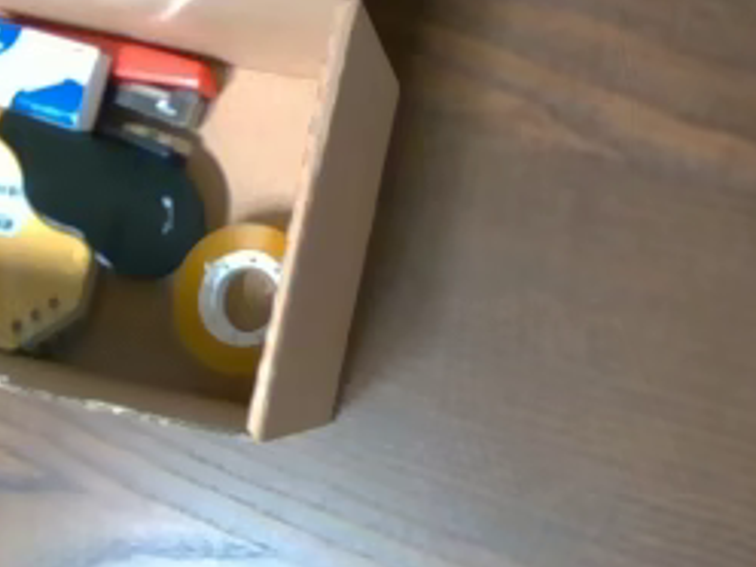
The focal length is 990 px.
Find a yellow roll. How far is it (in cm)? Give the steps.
Position in the image: (245, 248)
Endpoints: (205, 365), (241, 226)
Size in the image = √((241 - 205)² + (365 - 226)²) = 144 px
Real size ≈ 5.3 cm
Distance = focal length × real size / size in the image = 990 × 5.3 / 144 = 36.4 cm
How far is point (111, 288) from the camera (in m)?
0.388
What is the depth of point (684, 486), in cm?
35.7
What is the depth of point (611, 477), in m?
0.361
